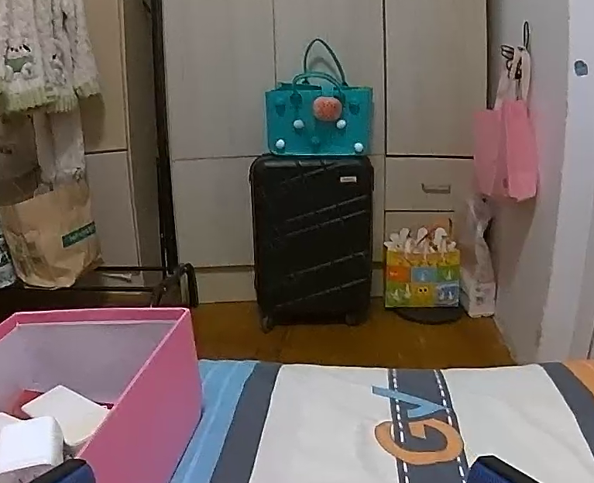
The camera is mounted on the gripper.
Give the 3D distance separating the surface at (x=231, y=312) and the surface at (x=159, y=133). about 0.64 m
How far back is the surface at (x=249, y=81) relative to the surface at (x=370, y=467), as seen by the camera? about 1.34 m
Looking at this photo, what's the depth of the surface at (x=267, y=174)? about 1.65 m
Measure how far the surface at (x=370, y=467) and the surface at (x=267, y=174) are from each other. about 1.29 m
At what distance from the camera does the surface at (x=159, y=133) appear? about 1.82 m
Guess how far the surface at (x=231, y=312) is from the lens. about 1.88 m
